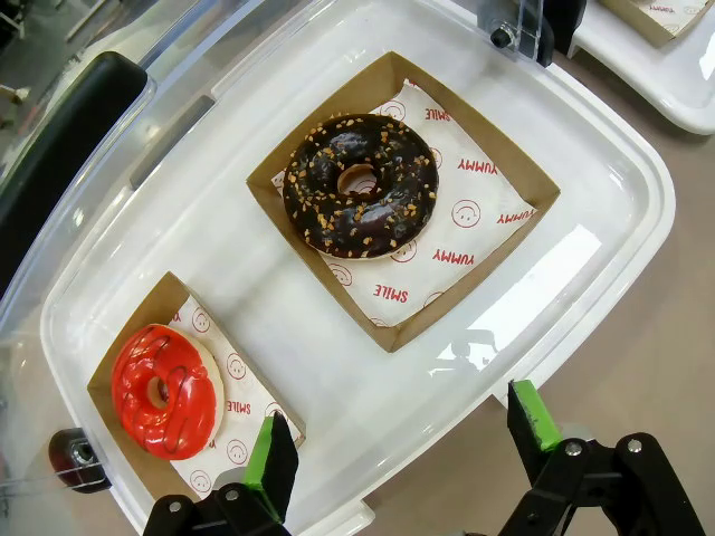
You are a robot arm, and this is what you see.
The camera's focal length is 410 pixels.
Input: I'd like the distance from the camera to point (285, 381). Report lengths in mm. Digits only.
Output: 248
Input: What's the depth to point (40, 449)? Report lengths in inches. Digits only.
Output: 12.0
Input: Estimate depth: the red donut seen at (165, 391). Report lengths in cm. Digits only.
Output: 24.1
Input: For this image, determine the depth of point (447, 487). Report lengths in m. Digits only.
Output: 0.223
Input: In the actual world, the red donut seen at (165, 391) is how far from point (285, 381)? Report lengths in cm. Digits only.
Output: 8.3
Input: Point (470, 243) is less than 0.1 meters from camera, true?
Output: no
